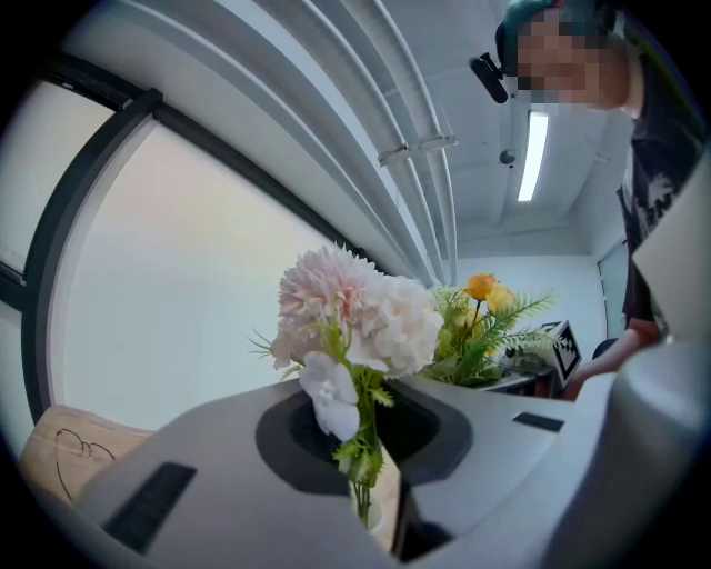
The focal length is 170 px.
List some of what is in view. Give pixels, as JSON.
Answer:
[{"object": "thin green stems", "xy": [363, 490]}, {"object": "blooms", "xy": [353, 312]}]

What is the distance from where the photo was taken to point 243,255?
0.72 meters

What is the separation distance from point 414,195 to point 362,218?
394 mm

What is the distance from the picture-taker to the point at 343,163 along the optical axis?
2.765ft

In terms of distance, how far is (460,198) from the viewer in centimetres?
230.8

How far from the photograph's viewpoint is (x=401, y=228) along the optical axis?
1.44m

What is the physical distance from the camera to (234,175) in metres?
0.64

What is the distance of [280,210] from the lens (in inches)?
34.76

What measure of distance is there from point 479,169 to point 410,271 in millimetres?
1776

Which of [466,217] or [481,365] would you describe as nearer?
[481,365]

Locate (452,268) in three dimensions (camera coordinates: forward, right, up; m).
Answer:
(2.048, 1.282, 0.222)

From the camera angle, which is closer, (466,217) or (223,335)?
(223,335)

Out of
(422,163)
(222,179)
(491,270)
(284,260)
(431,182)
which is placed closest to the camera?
(222,179)

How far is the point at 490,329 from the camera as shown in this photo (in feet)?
0.49

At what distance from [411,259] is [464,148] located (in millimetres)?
1587

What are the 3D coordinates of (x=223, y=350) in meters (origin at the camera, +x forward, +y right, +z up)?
(0.617, -0.602, -0.299)

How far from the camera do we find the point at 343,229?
3.918 ft

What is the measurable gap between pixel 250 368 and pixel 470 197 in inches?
132.39
